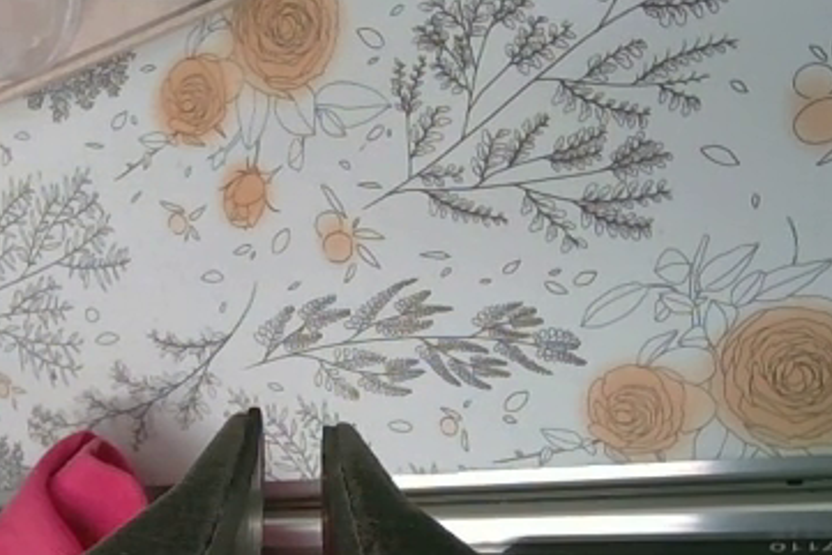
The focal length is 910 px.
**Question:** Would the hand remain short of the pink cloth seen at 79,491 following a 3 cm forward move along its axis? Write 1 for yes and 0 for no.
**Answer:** 1

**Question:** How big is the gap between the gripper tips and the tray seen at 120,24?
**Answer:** It's 21.6 cm.

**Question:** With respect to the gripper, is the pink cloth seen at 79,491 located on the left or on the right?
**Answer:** From what I can see, left.

